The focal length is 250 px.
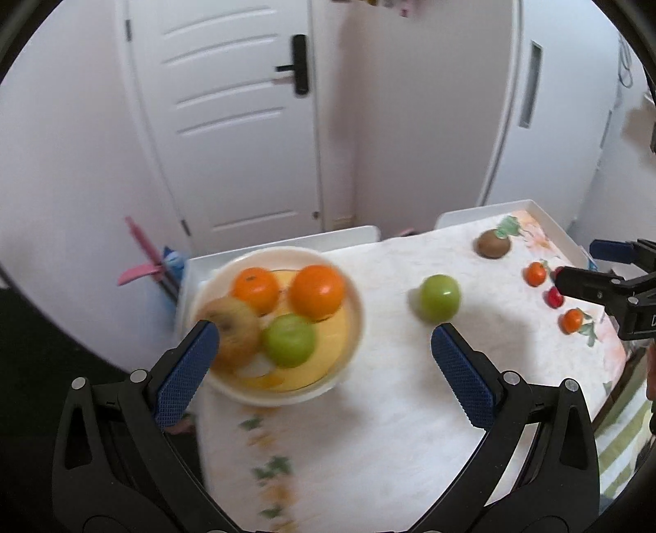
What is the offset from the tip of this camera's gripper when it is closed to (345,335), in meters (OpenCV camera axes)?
(0.020, 0.057, 0.132)

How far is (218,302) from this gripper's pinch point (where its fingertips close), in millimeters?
140

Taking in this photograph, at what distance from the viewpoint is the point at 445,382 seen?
8.63 inches

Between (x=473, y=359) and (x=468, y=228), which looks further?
(x=468, y=228)

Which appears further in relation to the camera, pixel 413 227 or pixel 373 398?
pixel 413 227

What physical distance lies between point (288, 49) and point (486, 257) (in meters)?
1.001

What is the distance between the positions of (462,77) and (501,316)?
18.82 inches

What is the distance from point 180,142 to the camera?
0.906 m

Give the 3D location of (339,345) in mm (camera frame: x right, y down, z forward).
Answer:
(14, 100, 255)

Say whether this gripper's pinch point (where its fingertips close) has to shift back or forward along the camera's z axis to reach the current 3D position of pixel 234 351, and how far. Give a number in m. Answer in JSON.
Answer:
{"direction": "forward", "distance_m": 0.069}

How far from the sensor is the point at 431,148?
0.598 meters

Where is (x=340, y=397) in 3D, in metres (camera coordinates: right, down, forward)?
(0.014, 0.145, 0.220)

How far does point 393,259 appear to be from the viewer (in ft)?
1.134

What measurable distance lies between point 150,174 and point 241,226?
1.877ft

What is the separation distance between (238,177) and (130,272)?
826 millimetres

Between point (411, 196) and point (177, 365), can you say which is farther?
point (411, 196)

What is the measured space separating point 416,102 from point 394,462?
77.1 cm

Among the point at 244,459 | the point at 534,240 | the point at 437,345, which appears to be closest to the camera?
the point at 437,345

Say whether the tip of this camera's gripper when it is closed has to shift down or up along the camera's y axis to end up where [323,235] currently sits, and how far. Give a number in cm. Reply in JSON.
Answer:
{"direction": "up", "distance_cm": 5.5}

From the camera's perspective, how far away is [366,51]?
2.431 ft

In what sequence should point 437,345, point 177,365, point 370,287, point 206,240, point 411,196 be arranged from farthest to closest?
point 206,240 → point 411,196 → point 370,287 → point 437,345 → point 177,365

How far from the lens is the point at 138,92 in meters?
0.671

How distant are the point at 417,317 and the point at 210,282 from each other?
0.253m

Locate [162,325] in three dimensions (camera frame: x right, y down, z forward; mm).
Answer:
(-689, 314, 863)

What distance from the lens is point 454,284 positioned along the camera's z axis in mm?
256

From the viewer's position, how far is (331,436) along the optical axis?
19.0 cm

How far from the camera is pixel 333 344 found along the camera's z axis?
256mm
